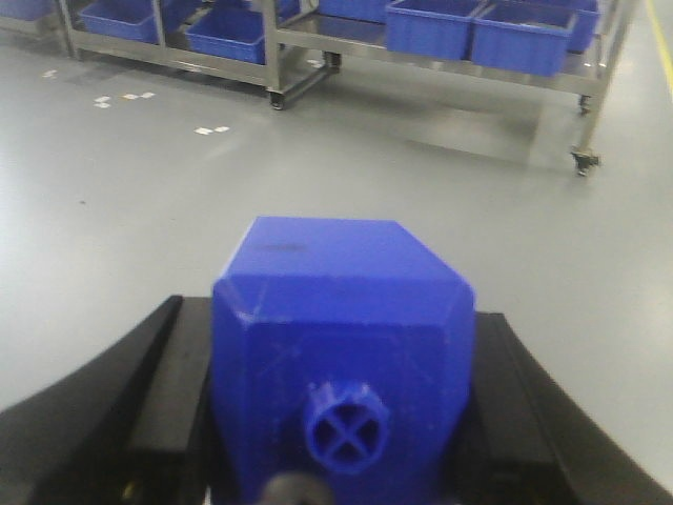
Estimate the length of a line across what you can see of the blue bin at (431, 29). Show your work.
Real size ≈ 31.8 cm
Endpoints: (387, 29), (470, 29)
Apparent size = 470 - 387 = 83 px
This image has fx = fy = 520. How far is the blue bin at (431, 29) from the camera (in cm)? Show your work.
Distance from the camera = focal length · real size / apparent size = 520 · 31.8 / 83 = 199.2 cm
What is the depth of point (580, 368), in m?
1.308
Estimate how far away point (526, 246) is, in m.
1.694
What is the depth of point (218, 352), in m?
0.087
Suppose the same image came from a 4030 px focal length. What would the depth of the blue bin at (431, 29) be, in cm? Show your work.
Distance from the camera = focal length · real size / apparent size = 4030 · 31.8 / 83 = 1544.0 cm
